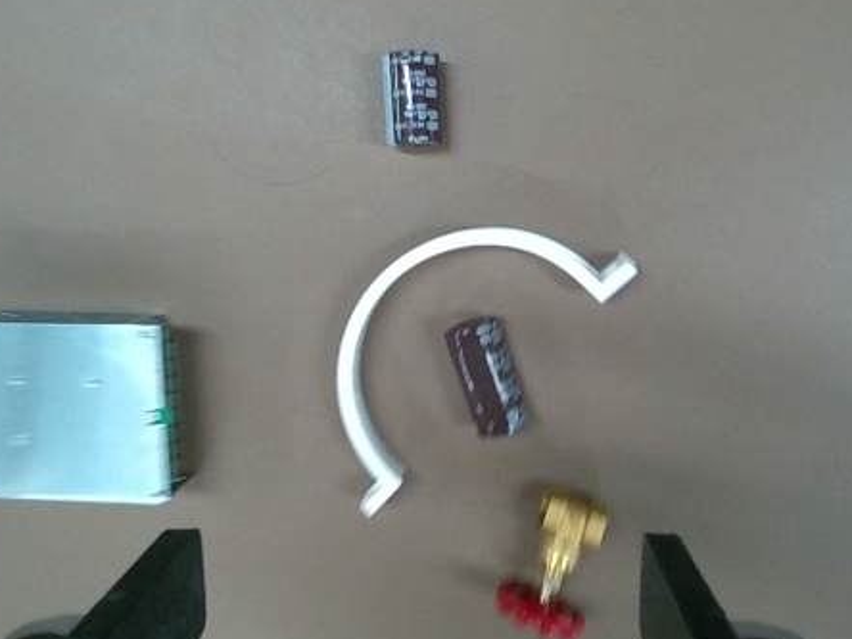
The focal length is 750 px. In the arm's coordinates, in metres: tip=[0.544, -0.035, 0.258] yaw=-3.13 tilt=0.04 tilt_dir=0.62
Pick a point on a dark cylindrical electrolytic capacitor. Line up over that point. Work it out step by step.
Dark cylindrical electrolytic capacitor: pixel (482, 355)
Where the gripper would land: (463, 359)
Error right in the image ≈ 0.010 m
Error up in the image ≈ 0.003 m
Image right, in the arm's axes = (cos(yaw), sin(yaw)) = (cos(-3.13), sin(-3.13)) = (-1.000, -0.012)
Image up, in the arm's axes = (-sin(yaw), cos(yaw)) = (0.012, -1.000)
Move = error right × image right + error up × image up = 0.010 × (-1.000, -0.012) + 0.003 × (0.012, -1.000) = (-0.010, -0.003) m
Goal = tip + move = (0.544, -0.035) + (-0.010, -0.003) = (0.534, -0.038) m
Length of the move = √((-0.010)² + (-0.003)²) = 0.010 m
Lined up already (within 0.02 m)? 0.010 < 0.02, so yes
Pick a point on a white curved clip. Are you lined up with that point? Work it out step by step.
White curved clip: pixel (605, 283)
Where the gripper would land: (463, 359)
Error right in the image ≈ 0.075 m
Error up in the image ≈ 0.041 m
Image right, in the arm's axes = (cos(yaw), sin(yaw)) = (cos(-3.13), sin(-3.13)) = (-1.000, -0.012)
Image up, in the arm's axes = (-sin(yaw), cos(yaw)) = (0.012, -1.000)
Move = error right × image right + error up × image up = 0.075 × (-1.000, -0.012) + 0.041 × (0.012, -1.000) = (-0.075, -0.042) m
Goal = tip + move = (0.544, -0.035) + (-0.075, -0.042) = (0.469, -0.077) m
Length of the move = √((-0.075)² + (-0.042)²) = 0.086 m
Lined up (within 0.02 m)? 0.086 ≥ 0.02, so no
